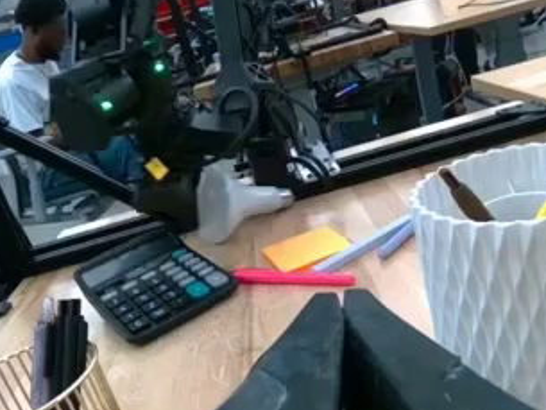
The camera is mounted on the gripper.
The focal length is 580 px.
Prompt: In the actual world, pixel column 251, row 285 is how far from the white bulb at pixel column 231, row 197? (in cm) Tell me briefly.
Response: Around 15.9 centimeters.

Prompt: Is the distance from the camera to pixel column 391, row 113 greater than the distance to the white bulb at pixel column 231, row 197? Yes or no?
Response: Yes

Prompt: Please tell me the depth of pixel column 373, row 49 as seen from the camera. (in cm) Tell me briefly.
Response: Depth: 217.8 centimeters.

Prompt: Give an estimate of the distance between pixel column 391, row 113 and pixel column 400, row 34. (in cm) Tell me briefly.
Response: I'd say 68.7 centimeters.

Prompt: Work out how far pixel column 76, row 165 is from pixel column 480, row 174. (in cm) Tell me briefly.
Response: Estimated: 53.0 centimeters.

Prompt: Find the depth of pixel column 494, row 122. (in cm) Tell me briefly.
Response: Somewhere near 77.6 centimeters.

